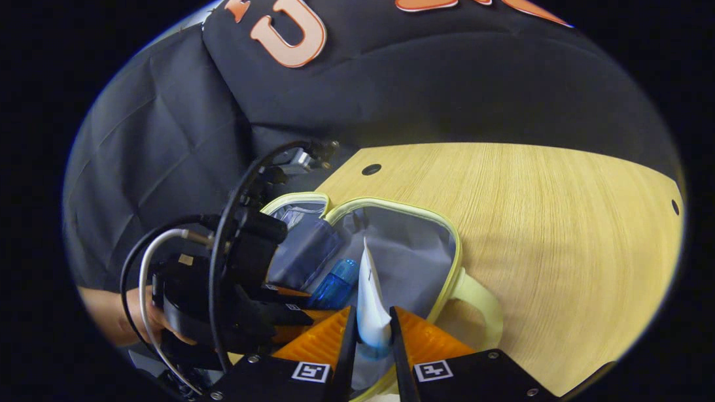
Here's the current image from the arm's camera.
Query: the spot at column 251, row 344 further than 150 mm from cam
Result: no
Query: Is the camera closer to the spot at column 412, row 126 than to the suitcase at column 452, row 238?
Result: no
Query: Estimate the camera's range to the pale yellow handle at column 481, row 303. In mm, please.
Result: 176 mm
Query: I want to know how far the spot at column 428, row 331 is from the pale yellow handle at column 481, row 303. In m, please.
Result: 0.133 m
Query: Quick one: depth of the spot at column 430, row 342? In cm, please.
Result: 8.0 cm
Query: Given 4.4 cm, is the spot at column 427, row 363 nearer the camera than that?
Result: no
